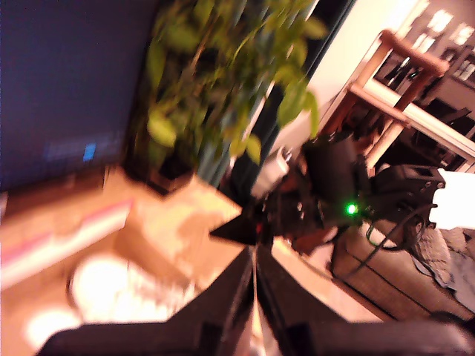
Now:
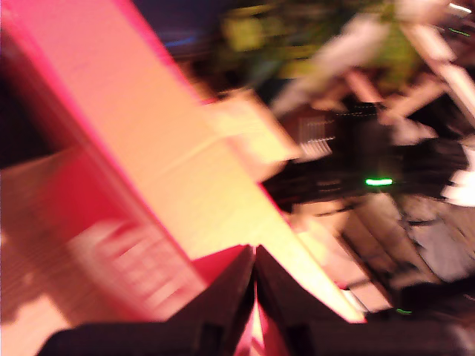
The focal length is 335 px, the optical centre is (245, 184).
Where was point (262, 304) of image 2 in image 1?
on the gripper
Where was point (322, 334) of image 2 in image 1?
on the gripper
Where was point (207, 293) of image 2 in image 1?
on the gripper
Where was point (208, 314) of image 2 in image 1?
on the gripper
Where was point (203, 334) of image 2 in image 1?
on the gripper
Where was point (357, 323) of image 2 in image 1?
on the gripper
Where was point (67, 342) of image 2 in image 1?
on the gripper
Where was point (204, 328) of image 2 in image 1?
on the gripper
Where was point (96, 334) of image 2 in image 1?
on the gripper
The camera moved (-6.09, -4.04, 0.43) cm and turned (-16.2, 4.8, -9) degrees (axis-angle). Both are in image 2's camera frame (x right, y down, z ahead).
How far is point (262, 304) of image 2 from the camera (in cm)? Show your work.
Same point in image 1: it moves with the camera, so can't triangulate
Depth ≈ 10.9 cm
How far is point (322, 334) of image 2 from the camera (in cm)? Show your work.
Same point in image 1: it moves with the camera, so can't triangulate
Depth ≈ 5.5 cm
